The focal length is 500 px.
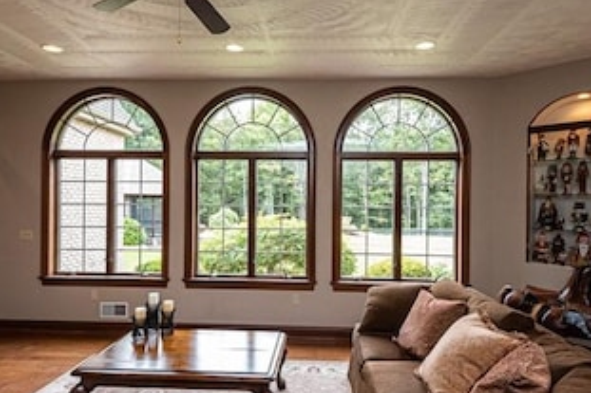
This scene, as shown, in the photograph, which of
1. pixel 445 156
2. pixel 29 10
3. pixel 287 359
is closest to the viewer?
pixel 29 10

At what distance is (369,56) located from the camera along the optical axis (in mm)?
4402

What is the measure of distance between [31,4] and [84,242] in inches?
118

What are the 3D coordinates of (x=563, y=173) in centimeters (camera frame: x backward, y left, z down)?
(-481, -257, -22)

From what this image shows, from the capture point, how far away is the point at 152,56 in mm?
4423

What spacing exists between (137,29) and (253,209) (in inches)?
92.6

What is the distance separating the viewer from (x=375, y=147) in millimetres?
5384

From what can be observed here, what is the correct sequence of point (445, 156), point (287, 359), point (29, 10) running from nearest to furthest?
1. point (29, 10)
2. point (287, 359)
3. point (445, 156)

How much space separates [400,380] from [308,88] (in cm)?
342

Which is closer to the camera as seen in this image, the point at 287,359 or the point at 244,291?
the point at 287,359

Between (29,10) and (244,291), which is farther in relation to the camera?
(244,291)

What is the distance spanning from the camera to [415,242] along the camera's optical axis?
5381mm

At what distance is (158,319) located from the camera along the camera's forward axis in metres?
3.78

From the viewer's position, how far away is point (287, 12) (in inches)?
133

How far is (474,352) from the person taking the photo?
2306 mm

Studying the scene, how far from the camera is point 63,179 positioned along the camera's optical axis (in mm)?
5576

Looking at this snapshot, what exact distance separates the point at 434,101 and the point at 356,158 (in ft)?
3.30

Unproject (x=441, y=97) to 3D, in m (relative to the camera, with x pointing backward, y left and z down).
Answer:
(-5.26, -1.54, -1.04)

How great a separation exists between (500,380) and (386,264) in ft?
12.3

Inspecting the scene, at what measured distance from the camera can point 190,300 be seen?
5.39m

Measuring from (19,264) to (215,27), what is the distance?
414 centimetres

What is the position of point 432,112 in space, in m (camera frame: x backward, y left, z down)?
(-5.37, -1.47, -0.90)

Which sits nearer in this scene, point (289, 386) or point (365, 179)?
point (289, 386)
